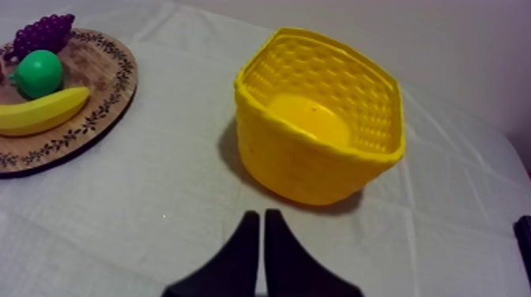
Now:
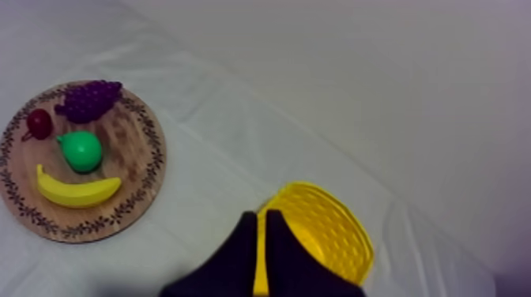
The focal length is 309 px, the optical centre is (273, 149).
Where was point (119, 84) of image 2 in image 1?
[72, 16]
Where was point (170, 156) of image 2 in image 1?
[139, 64]
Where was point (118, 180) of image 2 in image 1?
[85, 89]
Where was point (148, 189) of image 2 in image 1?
[122, 92]
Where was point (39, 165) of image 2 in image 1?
out of view
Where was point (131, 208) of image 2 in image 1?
[106, 112]
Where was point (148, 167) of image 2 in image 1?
[117, 75]
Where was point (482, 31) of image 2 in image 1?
out of view
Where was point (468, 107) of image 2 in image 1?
out of view
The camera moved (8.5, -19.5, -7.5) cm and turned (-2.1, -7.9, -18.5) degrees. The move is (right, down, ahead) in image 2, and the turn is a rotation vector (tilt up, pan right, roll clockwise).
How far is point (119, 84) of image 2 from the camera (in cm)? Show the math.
Match in image 1: (72, 16)
Lens distortion: too large to triangulate
Estimated depth ≈ 47.5 cm
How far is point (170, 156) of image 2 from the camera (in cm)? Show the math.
Match in image 1: (139, 64)
Lens distortion: too large to triangulate
Estimated depth ≈ 49.5 cm
